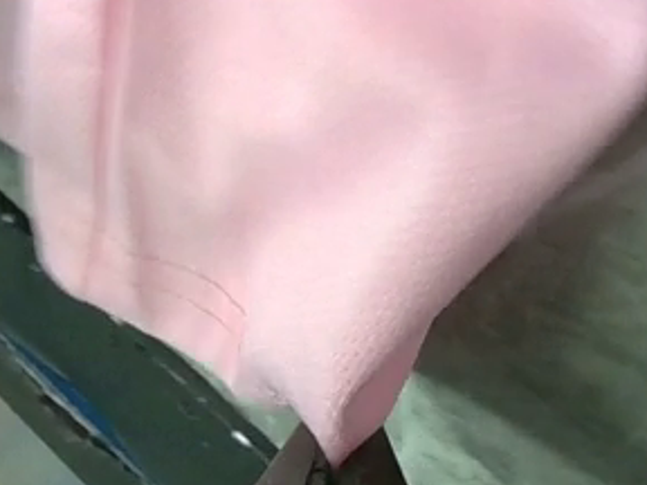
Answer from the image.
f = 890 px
### How much greater is the camera distance to the spot at pixel column 257, row 57 than to the spot at pixel column 603, row 41? Measure in meters. Reply in plain English.
In this image, the spot at pixel column 257, row 57 is behind the spot at pixel column 603, row 41 by roughly 0.041 m.

### How much greater is the camera distance to the spot at pixel column 144, row 405 than to the spot at pixel column 84, row 10? Measure in meters. Reply in plain English.
In this image, the spot at pixel column 144, row 405 is behind the spot at pixel column 84, row 10 by roughly 0.105 m.

### How much greater is the camera distance to the spot at pixel column 228, row 483 than to the spot at pixel column 362, row 142? Measure in meters. Reply in plain English.
In this image, the spot at pixel column 228, row 483 is behind the spot at pixel column 362, row 142 by roughly 0.120 m.

### camera to the spot at pixel column 409, row 349 distance pls
Measure in meters. Reply in plain English.
The depth of the spot at pixel column 409, row 349 is 0.132 m.

### If I drew a straight line from the spot at pixel column 257, row 57 to the spot at pixel column 362, row 142, how long would it be? Measure in meters. Reply in plain English.
The real-world distance between the spot at pixel column 257, row 57 and the spot at pixel column 362, row 142 is approximately 0.025 m.

